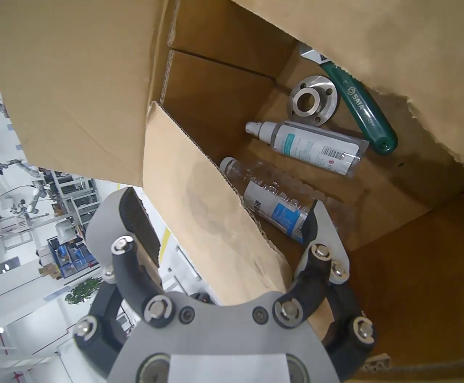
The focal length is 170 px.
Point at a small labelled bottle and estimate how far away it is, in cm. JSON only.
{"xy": [335, 152], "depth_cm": 16.4}
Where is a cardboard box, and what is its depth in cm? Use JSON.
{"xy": [82, 81], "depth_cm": 12.9}
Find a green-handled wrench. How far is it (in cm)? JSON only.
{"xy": [374, 125], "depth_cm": 15.8}
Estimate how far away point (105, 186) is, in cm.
319.4
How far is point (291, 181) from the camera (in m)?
0.21
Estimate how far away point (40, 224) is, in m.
3.77
